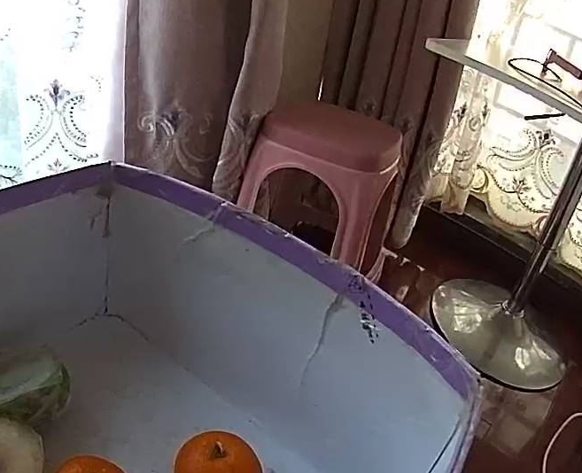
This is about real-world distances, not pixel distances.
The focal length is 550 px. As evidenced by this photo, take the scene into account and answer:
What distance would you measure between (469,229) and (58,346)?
60.06 inches

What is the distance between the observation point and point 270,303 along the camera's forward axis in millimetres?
284

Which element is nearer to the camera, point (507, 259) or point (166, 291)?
point (166, 291)

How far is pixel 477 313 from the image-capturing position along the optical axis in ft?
4.937

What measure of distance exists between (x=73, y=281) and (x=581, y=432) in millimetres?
1341

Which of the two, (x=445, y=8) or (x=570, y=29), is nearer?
(x=445, y=8)

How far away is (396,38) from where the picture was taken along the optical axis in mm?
1353

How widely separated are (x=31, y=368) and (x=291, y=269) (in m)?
0.147

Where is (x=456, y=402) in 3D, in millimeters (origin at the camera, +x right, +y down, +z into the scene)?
(72, 66, 217)

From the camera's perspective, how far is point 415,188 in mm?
1497

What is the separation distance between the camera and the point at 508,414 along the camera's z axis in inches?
48.11

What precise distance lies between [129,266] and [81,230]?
0.128 feet

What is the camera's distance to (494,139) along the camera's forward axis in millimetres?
1618

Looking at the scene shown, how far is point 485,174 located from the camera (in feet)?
5.550

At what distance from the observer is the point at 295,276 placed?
27.3 centimetres

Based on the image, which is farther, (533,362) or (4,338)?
(533,362)

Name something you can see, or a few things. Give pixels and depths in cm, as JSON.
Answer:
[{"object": "pink stool", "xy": [329, 151], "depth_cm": 107.5}]

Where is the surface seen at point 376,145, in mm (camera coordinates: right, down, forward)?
(176, -191, 1110)
